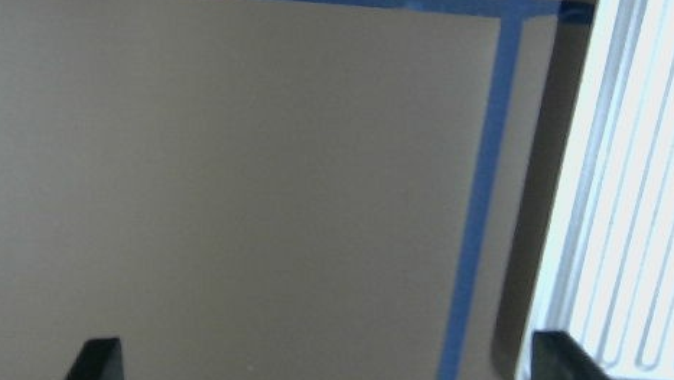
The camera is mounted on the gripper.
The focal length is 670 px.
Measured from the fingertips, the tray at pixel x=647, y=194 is 8.7 in away.
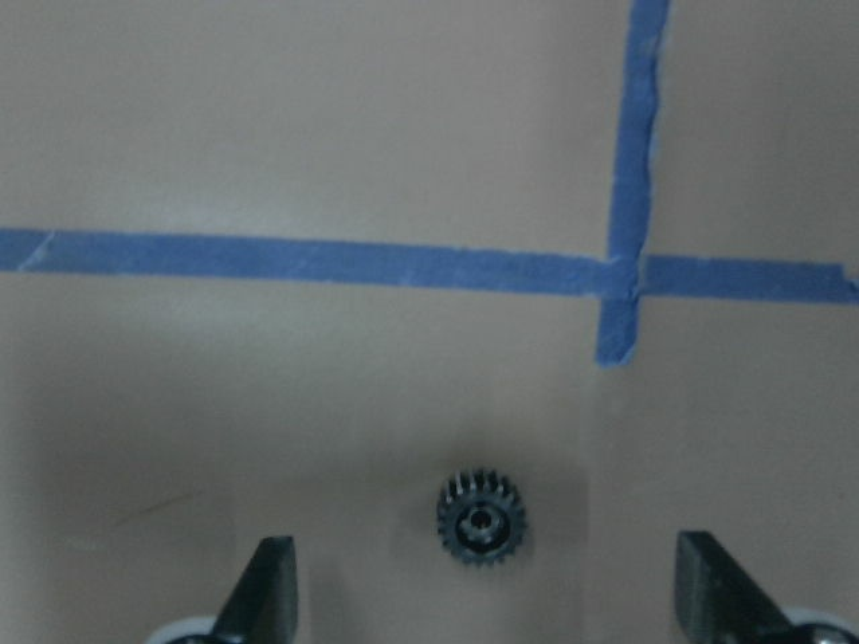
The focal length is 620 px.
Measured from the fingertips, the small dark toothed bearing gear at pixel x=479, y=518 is 0.4 in away.
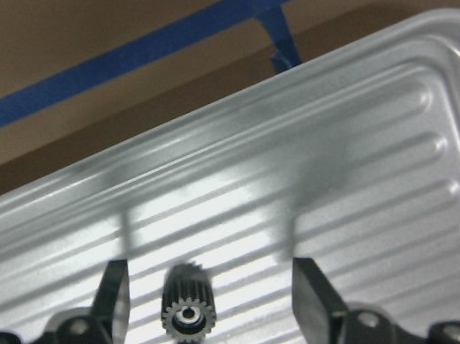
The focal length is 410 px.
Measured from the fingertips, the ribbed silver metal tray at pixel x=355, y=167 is 2.8 in away.
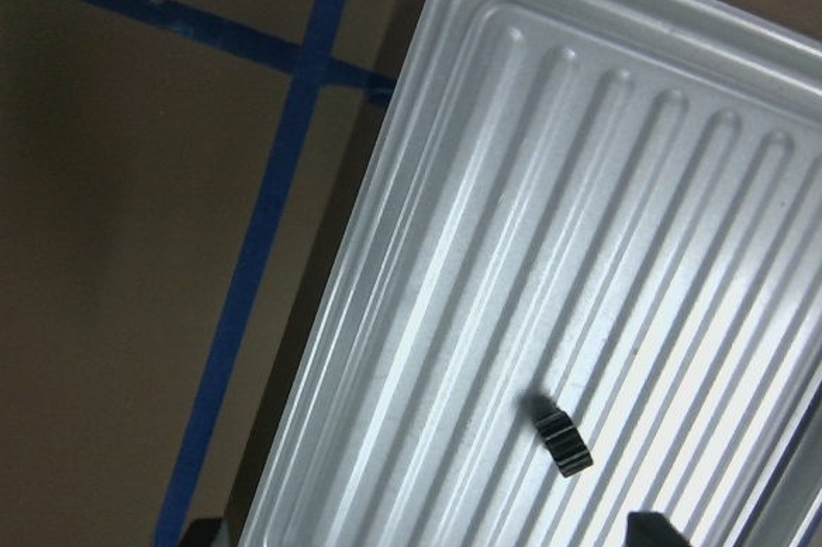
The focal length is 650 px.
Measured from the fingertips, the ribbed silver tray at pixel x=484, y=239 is 4.2 in away.
